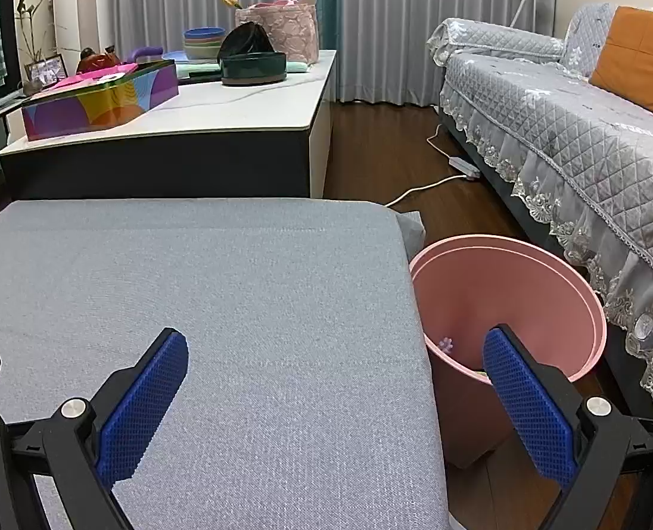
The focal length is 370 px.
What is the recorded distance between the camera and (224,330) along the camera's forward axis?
300 millimetres

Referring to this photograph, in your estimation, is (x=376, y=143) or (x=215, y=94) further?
(x=376, y=143)

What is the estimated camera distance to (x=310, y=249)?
0.39 m

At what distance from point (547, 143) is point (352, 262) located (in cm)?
63.5

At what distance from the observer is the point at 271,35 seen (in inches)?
32.10

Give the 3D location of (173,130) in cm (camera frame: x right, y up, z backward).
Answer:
(-20.2, 17.2, -42.6)

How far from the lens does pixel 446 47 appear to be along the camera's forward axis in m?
1.42

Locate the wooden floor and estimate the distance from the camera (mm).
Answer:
(382, 150), 1484 mm

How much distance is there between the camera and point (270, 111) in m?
0.48

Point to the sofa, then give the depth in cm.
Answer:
(633,174), 42.5 cm

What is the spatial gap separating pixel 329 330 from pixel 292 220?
17.6 cm

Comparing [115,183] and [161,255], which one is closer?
[161,255]

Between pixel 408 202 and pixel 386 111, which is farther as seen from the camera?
pixel 386 111

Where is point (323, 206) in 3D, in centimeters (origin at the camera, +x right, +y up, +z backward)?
(-0.4, 7.4, -45.9)

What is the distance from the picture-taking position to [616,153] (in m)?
0.46

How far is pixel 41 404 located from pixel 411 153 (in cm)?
148.7

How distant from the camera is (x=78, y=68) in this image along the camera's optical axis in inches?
20.84

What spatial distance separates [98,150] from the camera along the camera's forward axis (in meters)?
0.44

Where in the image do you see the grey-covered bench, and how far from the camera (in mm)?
(215, 317), 311 mm

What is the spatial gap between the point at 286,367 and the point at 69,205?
0.46m
